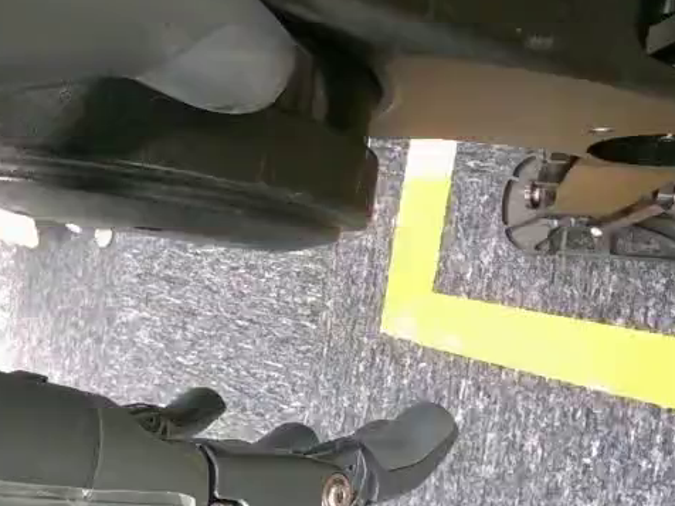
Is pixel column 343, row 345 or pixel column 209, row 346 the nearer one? pixel column 343, row 345
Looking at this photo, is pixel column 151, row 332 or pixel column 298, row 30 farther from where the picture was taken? pixel column 151, row 332
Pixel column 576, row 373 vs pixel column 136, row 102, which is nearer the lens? pixel column 136, row 102
